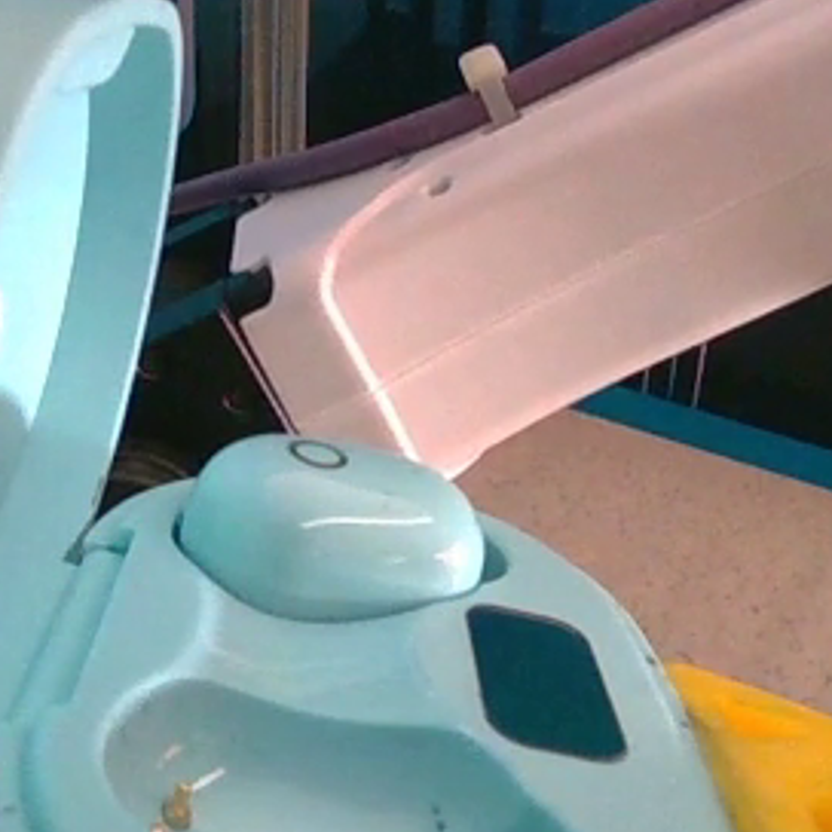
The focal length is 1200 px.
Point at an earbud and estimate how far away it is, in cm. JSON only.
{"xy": [307, 527], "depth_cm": 9.3}
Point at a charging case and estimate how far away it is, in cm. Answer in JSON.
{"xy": [411, 802], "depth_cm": 7.5}
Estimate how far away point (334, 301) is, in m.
0.216
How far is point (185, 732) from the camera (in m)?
0.078
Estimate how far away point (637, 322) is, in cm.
22.2
